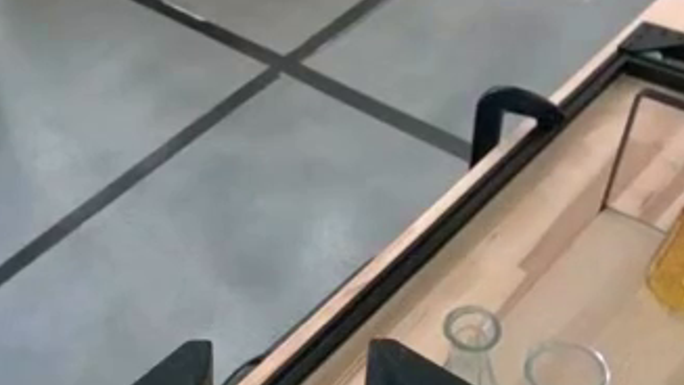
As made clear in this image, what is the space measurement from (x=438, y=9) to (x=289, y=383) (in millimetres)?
2239

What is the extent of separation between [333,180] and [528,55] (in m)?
0.829

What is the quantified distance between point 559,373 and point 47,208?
198.1 cm

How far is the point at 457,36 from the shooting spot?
2.517 m

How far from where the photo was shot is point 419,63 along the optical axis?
2.420m

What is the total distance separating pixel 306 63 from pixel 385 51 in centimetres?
28.2

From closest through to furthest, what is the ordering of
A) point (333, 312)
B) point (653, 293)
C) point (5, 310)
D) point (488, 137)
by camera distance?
1. point (653, 293)
2. point (333, 312)
3. point (488, 137)
4. point (5, 310)

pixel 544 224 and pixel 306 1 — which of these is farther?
pixel 306 1

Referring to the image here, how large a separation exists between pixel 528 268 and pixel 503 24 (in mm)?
1989

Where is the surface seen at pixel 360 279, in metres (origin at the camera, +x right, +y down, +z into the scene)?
(0.017, 0.088, 0.691)

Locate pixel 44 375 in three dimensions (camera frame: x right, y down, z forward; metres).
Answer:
(-0.767, 0.472, 1.629)

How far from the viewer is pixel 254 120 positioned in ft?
7.522

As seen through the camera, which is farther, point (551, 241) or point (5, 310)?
point (5, 310)

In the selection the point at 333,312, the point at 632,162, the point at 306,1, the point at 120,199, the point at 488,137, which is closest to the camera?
the point at 333,312

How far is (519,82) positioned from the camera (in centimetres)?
229.9

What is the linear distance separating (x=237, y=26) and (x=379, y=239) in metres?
1.272

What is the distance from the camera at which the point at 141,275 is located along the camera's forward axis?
72.57 inches

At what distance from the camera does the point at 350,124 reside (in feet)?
7.313

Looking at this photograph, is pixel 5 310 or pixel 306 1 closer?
pixel 5 310

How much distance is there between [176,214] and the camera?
2.003m

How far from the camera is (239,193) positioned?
2047mm

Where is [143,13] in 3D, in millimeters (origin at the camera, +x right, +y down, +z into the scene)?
(-852, -764, 2873)

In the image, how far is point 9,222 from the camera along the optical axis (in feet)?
6.709
